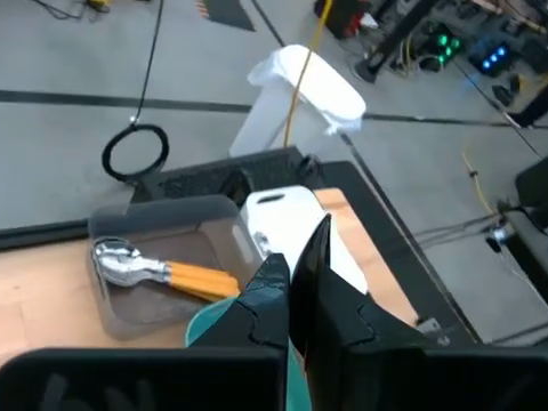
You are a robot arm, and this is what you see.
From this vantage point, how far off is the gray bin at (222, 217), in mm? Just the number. 531
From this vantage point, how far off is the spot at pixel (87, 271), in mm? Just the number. 429
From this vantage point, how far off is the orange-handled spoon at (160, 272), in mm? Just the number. 460
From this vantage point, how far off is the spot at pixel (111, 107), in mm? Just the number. 1752
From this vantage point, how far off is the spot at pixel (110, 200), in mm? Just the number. 1461
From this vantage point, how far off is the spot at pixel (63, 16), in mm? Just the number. 1956
